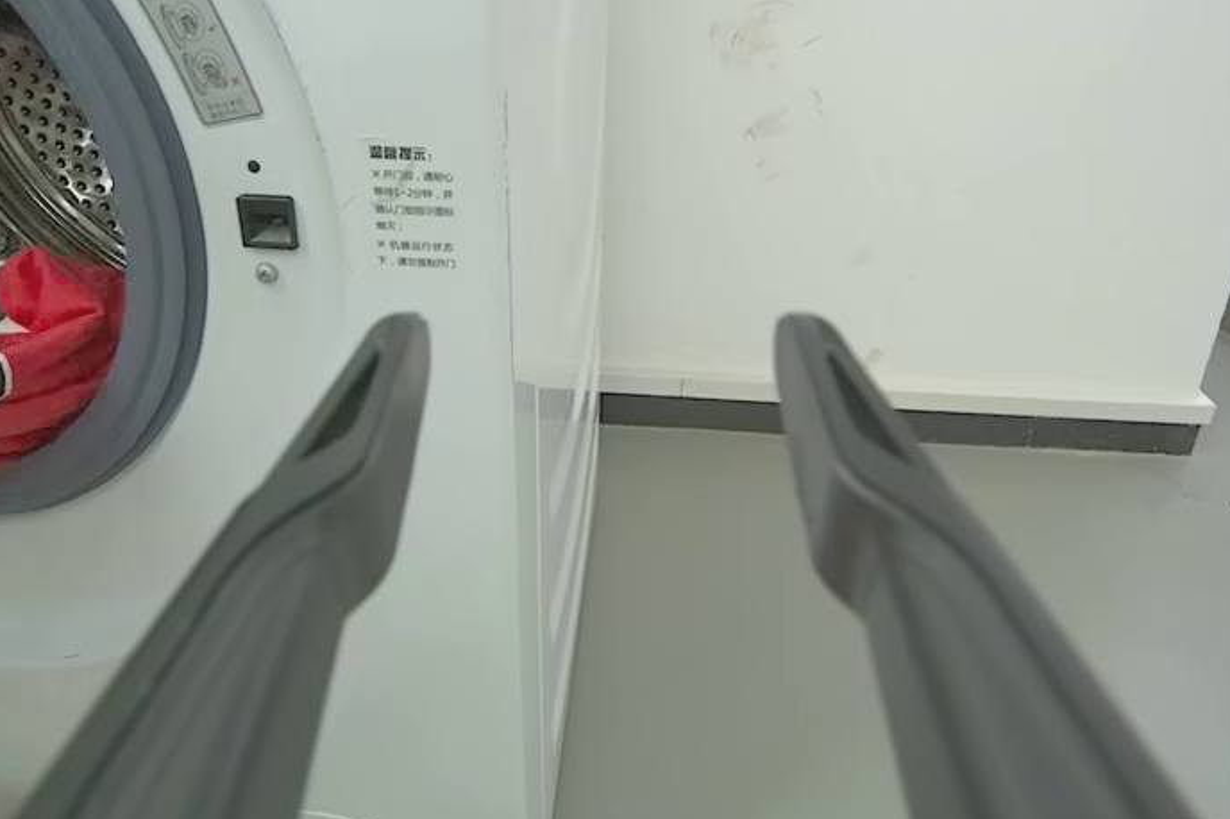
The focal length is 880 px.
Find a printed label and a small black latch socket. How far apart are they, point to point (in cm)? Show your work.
Printed label: pixel (415, 242), depth ≈ 32.6 cm
Small black latch socket: pixel (263, 211), depth ≈ 34.9 cm
Offset in the image plane ≈ 6.6 cm
Depth offset = 34.9 - 32.6 = 2.3 cm
Distance = √(offset in the image plane² + depth offset²) = √(6.6² + 2.3²) = 7.0 cm
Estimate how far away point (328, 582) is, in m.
0.08
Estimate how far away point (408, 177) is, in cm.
31.6
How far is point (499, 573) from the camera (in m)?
0.39
